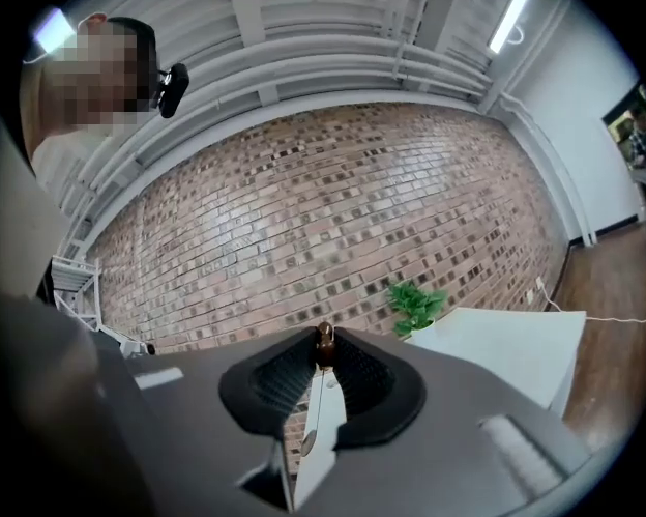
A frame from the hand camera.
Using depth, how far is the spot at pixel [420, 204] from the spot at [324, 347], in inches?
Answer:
about 36.5 in
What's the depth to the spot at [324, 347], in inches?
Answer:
about 3.7 in
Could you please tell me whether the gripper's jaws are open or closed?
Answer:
The gripper's jaws are closed at the tips, around a small brown object.
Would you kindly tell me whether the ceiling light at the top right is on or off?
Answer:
The ceiling light at the top right is on.
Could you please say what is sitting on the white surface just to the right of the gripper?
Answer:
It is a plant with green leaves in a white pot.
